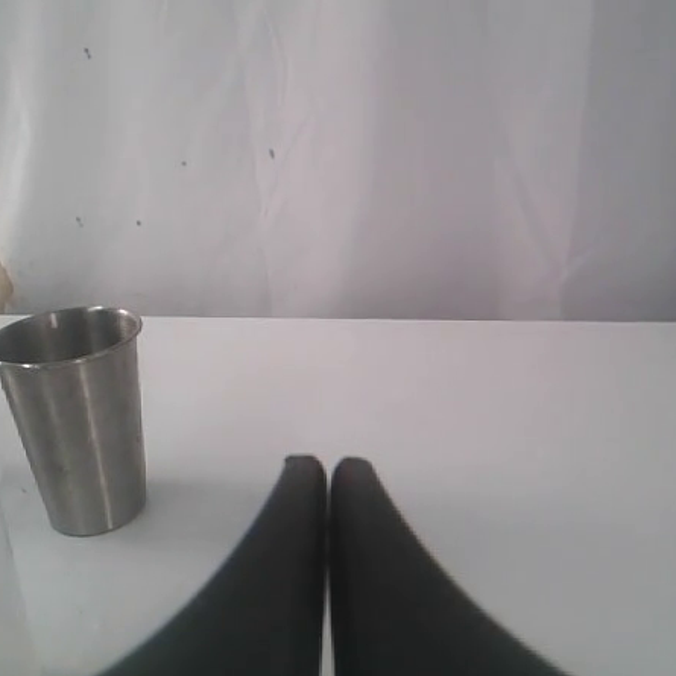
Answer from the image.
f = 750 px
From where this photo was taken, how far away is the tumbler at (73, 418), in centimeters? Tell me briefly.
The depth of the tumbler at (73, 418) is 38.4 centimeters.
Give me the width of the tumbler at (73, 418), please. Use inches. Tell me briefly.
The tumbler at (73, 418) measures 2.6 inches across.
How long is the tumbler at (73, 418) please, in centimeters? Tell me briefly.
The estimated length of the tumbler at (73, 418) is 13.0 centimeters.
